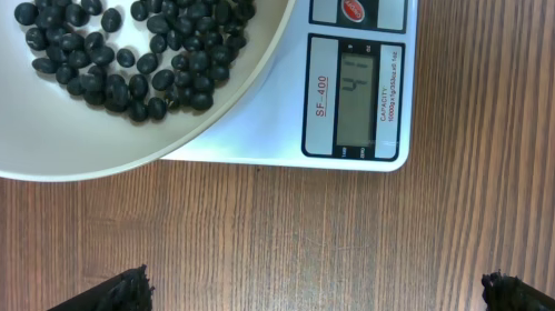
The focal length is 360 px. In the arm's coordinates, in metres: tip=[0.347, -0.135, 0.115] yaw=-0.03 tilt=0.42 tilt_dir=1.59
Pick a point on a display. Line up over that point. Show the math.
Display: pixel (354, 136)
Where the gripper would land: (329, 211)
Error right in the image ≈ 0.014 m
Error up in the image ≈ 0.046 m
Image right, in the arm's axes = (cos(yaw), sin(yaw)) = (cos(-0.03), sin(-0.03)) = (1.000, -0.030)
Image up, in the arm's axes = (-sin(yaw), cos(yaw)) = (0.030, 1.000)
Move = error right × image right + error up × image up = 0.014 × (1.000, -0.030) + 0.046 × (0.030, 1.000) = (0.015, 0.046) m
Goal = tip + move = (0.347, -0.135) + (0.015, 0.046) = (0.362, -0.089) m
Length of the move = √(0.015² + 0.046²) = 0.048 m
Lined up before moving (within 0.02 m)? 0.048 ≥ 0.02, so no
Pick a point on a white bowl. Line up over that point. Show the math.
White bowl: pixel (45, 139)
Where the gripper would land: (329, 211)
Error right in the image ≈ -0.119 m
Error up in the image ≈ 0.041 m
Image right, in the arm's axes = (cos(yaw), sin(yaw)) = (cos(-0.03), sin(-0.03)) = (1.000, -0.030)
Image up, in the arm's axes = (-sin(yaw), cos(yaw)) = (0.030, 1.000)
Move = error right × image right + error up × image up = -0.119 × (1.000, -0.030) + 0.041 × (0.030, 1.000) = (-0.118, 0.045) m
Goal = tip + move = (0.347, -0.135) + (-0.118, 0.045) = (0.229, -0.090) m
Length of the move = √((-0.118)² + 0.045²) = 0.126 m
Lined up before moving (within 0.02 m)? 0.126 ≥ 0.02, so no
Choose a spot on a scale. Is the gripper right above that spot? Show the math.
Scale: pixel (324, 119)
Where the gripper would land: (329, 211)
Error right in the image ≈ -0.004 m
Error up in the image ≈ 0.055 m
Image right, in the arm's axes = (cos(yaw), sin(yaw)) = (cos(-0.03), sin(-0.03)) = (1.000, -0.030)
Image up, in the arm's axes = (-sin(yaw), cos(yaw)) = (0.030, 1.000)
Move = error right × image right + error up × image up = -0.004 × (1.000, -0.030) + 0.055 × (0.030, 1.000) = (-0.002, 0.055) m
Goal = tip + move = (0.347, -0.135) + (-0.002, 0.055) = (0.345, -0.080) m
Length of the move = √((-0.002)² + 0.055²) = 0.055 m
Lined up (within 0.02 m)? 0.055 ≥ 0.02, so no
